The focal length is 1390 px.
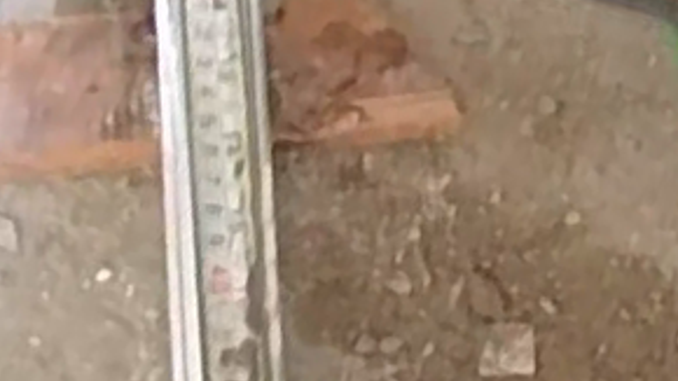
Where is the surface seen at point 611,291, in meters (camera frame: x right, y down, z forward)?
(0.098, 0.036, 0.496)

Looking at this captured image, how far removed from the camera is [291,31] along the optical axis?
1.570 feet

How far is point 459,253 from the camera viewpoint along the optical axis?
0.500 metres

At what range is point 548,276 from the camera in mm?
497

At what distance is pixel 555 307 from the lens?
0.494 meters

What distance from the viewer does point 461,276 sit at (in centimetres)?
49.8

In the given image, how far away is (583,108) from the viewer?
20.19 inches

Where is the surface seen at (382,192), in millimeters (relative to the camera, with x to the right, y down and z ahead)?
(16, 1, 506)

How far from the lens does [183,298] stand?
445 mm

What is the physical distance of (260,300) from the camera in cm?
44.2

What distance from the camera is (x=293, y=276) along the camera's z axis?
1.634 ft

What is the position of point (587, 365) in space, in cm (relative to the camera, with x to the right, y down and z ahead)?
(8.8, 6.2, 49.0)
